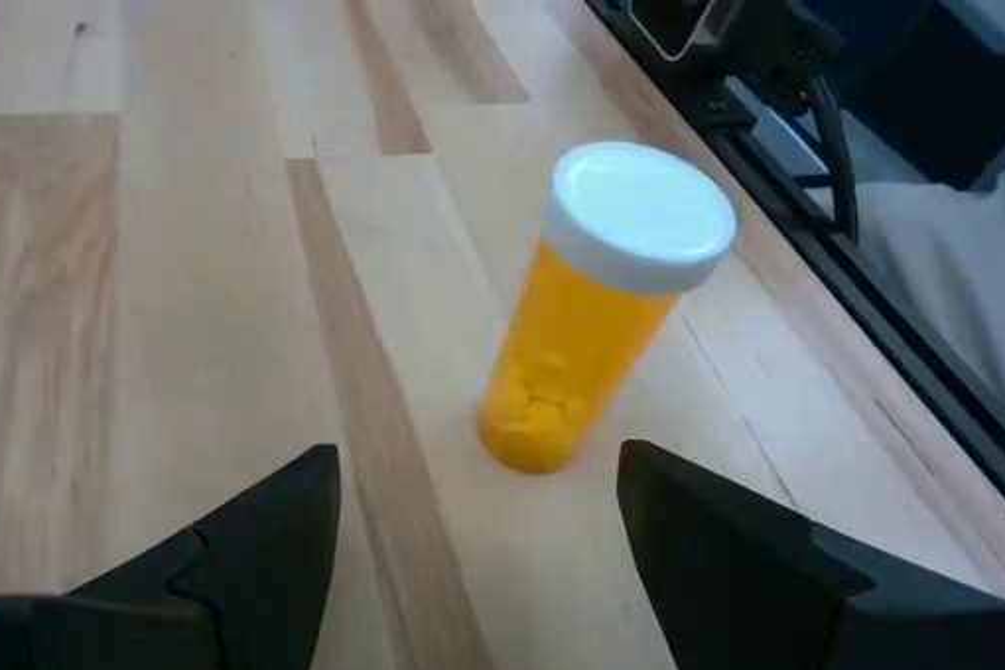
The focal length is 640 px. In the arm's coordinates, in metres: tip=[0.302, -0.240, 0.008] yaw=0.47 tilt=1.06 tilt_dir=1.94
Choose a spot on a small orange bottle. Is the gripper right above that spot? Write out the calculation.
Small orange bottle: pixel (639, 225)
Where the gripper would land: (458, 518)
Error right in the image: about 0.013 m
Error up in the image: about 0.012 m
Image right, in the arm's axes = (cos(yaw), sin(yaw)) = (cos(0.47), sin(0.47)) = (0.892, 0.453)
Image up, in the arm's axes = (-sin(yaw), cos(yaw)) = (-0.453, 0.892)
Move = error right * image right + error up * image up = 0.013 * (0.892, 0.453) + 0.012 * (-0.453, 0.892) = (0.006, 0.017) m
Goal = tip + move = (0.302, -0.240) + (0.006, 0.017) = (0.308, -0.223) m
Length of the move = sqrt(0.006^2 + 0.017^2) = 0.018 m
Lined up (within 0.02 m)? 0.018 < 0.02, so yes
